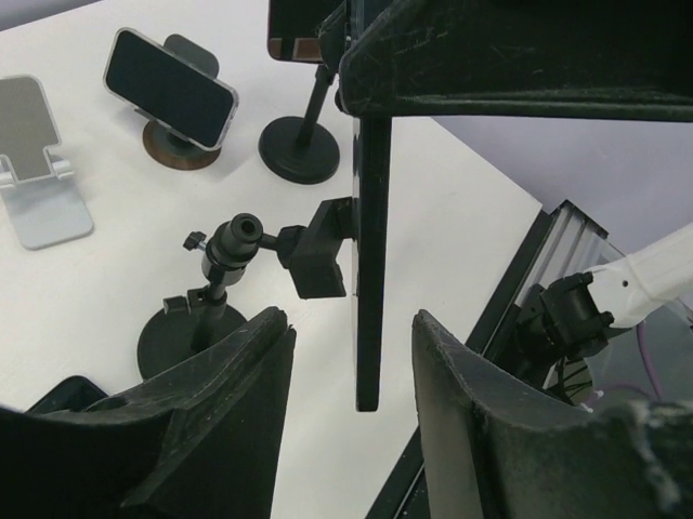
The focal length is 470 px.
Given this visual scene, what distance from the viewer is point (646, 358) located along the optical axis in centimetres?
67.2

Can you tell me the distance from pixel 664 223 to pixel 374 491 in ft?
1.996

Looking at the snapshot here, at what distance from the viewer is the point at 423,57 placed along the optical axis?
0.331 feet

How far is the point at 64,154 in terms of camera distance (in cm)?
54.4

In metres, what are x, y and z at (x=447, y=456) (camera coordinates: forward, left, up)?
(0.076, -0.017, -0.032)

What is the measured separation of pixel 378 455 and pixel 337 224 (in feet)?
0.996

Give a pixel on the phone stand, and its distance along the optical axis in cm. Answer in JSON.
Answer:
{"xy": [224, 254], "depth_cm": 27.7}

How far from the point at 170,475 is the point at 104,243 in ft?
1.650

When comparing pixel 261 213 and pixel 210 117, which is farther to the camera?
pixel 261 213

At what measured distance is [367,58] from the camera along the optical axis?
0.101m

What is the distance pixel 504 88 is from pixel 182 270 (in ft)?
1.535

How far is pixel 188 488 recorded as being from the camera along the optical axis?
6.8cm

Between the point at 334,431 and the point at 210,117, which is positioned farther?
the point at 210,117

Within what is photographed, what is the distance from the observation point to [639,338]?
0.687m

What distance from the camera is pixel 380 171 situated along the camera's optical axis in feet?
0.392

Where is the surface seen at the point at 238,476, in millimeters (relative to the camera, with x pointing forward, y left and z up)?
(91, 21, -42)

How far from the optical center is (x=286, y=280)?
0.551 metres

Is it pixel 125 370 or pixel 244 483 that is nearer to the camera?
pixel 244 483
